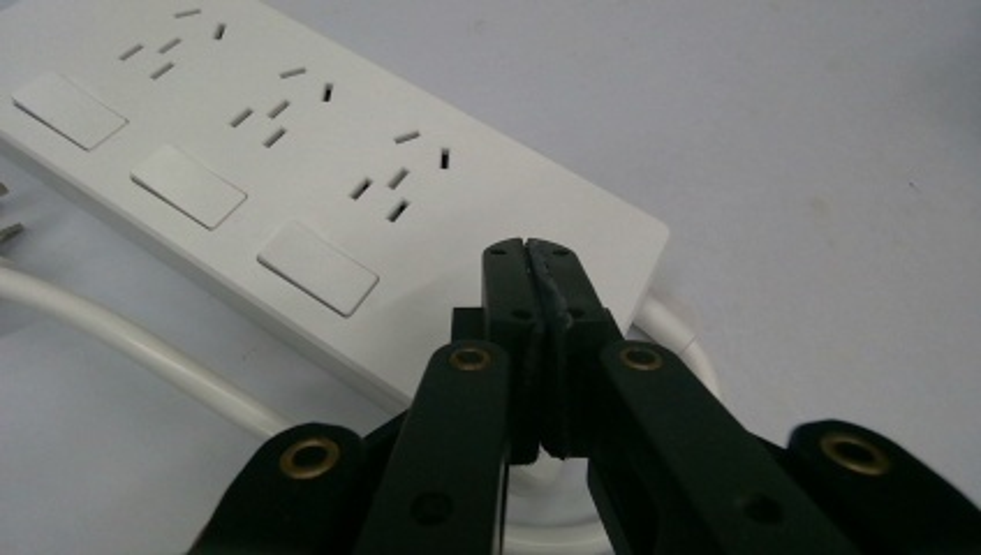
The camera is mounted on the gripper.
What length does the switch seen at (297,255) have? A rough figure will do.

28mm

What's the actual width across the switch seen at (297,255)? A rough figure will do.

13mm

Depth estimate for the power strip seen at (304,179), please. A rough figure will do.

142mm

